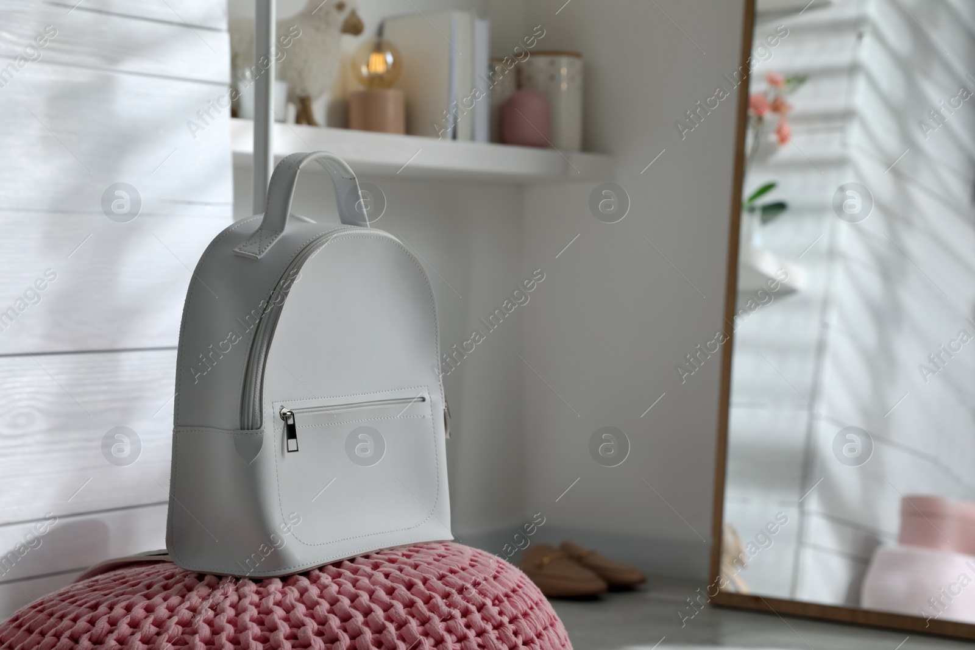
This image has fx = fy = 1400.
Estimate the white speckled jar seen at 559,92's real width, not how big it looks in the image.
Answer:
about 0.3 feet
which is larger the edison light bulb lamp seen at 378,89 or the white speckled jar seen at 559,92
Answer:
the white speckled jar
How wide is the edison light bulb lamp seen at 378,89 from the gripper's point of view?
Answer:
about 0.3 feet
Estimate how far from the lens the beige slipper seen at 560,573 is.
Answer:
about 7.2 feet
